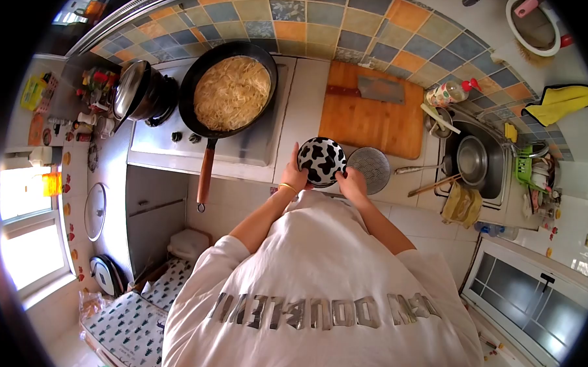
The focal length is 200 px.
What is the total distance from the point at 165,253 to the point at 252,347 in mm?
1269

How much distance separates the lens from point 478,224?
146.7cm

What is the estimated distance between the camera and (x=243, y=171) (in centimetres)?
69.5

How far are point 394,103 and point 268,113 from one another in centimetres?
47.1

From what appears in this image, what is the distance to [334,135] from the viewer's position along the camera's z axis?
65.9 centimetres

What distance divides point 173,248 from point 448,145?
6.065ft

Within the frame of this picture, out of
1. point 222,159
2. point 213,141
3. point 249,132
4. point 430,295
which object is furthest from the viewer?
point 249,132

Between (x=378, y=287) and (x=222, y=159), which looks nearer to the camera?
(x=378, y=287)

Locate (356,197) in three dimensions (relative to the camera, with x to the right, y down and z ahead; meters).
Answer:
(0.152, 0.032, 0.472)

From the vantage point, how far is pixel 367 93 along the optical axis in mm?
625

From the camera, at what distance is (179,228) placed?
1301mm

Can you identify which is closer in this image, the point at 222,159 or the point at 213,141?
the point at 213,141

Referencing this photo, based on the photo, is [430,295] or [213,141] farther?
[213,141]

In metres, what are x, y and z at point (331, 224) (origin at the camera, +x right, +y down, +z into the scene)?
(0.064, 0.070, 0.334)

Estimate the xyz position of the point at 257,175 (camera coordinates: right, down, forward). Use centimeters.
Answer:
(-12.7, -2.7, 68.4)

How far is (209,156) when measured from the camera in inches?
20.52

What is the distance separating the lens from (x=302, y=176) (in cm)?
52.6

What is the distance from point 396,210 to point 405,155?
90.2cm

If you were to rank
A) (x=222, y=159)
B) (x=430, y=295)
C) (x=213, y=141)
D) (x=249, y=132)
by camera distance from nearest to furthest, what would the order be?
(x=430, y=295) < (x=213, y=141) < (x=222, y=159) < (x=249, y=132)

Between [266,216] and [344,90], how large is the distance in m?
0.493

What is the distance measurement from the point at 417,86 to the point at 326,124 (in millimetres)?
417

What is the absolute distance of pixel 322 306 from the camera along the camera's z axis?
0.192m

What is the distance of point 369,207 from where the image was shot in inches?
17.69
